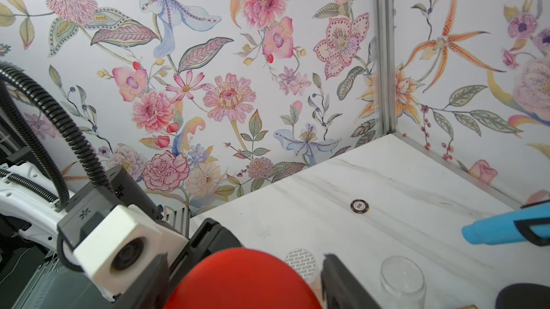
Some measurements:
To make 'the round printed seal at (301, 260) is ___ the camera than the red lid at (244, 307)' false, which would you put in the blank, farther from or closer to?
Closer to.
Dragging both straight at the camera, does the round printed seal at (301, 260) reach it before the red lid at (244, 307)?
No.
